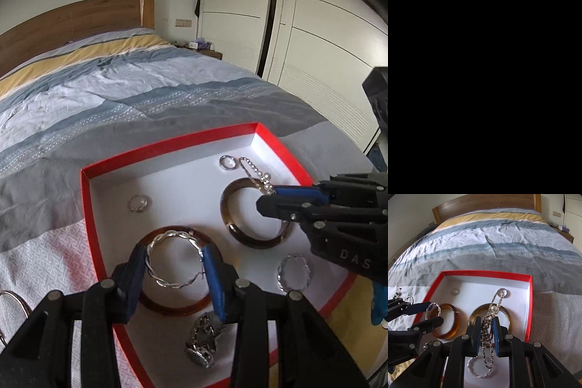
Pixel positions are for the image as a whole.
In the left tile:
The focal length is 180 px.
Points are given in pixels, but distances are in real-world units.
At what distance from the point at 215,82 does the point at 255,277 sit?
18.22 inches

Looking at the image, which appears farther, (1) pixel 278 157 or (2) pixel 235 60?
(2) pixel 235 60

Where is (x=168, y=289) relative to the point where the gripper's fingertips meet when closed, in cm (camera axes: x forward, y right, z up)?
(0.2, -0.5, -3.6)

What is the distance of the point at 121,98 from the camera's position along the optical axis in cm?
32.1

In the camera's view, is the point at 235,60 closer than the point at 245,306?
No

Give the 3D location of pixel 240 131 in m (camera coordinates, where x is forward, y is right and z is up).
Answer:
(0.204, 0.056, 0.074)

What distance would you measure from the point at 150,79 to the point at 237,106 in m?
0.246

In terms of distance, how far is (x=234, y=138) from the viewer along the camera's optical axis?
0.210 metres

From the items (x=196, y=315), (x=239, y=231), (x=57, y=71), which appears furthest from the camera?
(x=57, y=71)

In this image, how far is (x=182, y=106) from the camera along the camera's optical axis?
307mm

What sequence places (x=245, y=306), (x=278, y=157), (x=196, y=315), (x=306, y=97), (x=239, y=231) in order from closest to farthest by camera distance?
(x=245, y=306) → (x=196, y=315) → (x=239, y=231) → (x=278, y=157) → (x=306, y=97)

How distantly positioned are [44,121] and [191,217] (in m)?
0.382

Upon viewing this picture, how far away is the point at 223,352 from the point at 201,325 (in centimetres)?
3.3

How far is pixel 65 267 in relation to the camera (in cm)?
12.4

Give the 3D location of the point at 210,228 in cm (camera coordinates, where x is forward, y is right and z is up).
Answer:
(16.6, 1.5, -3.2)

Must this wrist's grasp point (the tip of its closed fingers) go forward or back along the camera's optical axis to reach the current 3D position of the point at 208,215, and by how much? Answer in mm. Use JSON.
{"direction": "forward", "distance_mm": 45}

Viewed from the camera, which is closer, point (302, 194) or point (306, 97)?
point (302, 194)

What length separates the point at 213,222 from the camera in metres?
0.170

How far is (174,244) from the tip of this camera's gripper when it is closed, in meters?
0.026

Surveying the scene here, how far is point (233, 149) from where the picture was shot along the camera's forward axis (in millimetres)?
222

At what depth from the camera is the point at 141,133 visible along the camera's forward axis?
0.244 meters

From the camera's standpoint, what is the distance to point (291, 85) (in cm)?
97.3

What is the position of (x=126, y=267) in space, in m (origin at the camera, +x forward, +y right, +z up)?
(0.091, -0.037, -0.041)

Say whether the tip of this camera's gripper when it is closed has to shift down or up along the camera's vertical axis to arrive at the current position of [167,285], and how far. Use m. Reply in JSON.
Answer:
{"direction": "down", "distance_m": 0.032}

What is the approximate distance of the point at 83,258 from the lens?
0.437ft

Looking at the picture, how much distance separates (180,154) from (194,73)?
1.410ft

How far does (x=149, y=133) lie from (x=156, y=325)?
23.2cm
